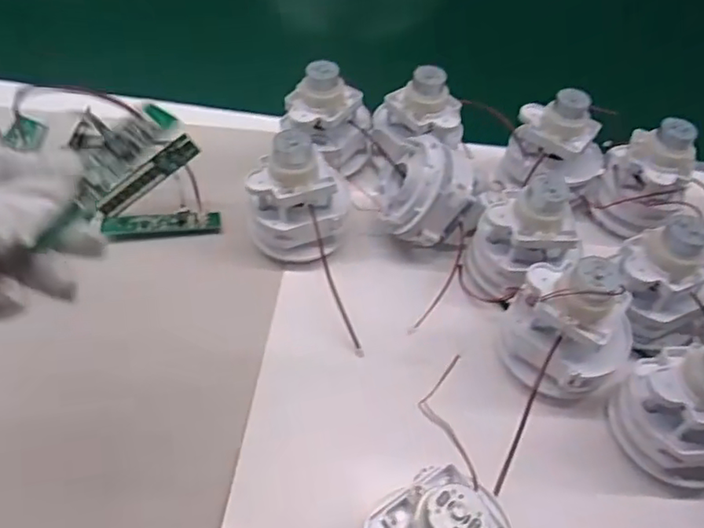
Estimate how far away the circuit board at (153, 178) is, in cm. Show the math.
Opposite edges: (99, 212), (193, 141)
Physical size ≈ 8.2 cm
Apparent size = √((193 - 99)² + (212 - 141)²) = 118 px
Focal length ≈ 590 px
Depth = focal length × physical size / apparent size = 590 × 8.2 / 118 = 41.0 cm
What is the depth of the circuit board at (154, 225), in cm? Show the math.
Opposite edges: (101, 229), (221, 220)
Physical size ≈ 8.5 cm
Apparent size = √((221 - 101)² + (229 - 220)²) = 120 px
Depth = focal length × physical size / apparent size = 590 × 8.5 / 120 = 41.8 cm
